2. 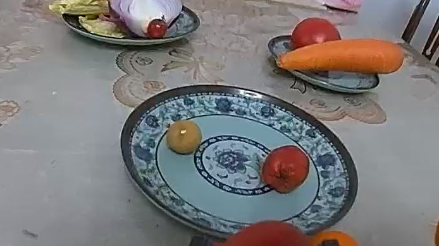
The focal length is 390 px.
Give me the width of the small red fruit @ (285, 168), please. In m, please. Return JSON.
{"estimate_m": 0.032}
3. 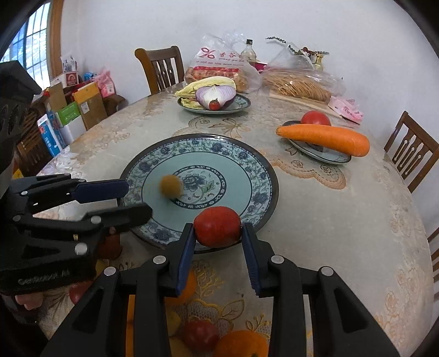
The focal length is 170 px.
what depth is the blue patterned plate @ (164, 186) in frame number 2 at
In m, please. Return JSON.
{"estimate_m": 0.246}
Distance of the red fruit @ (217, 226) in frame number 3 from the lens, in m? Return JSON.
{"estimate_m": 0.106}
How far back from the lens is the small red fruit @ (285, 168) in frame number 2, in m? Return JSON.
{"estimate_m": 0.259}
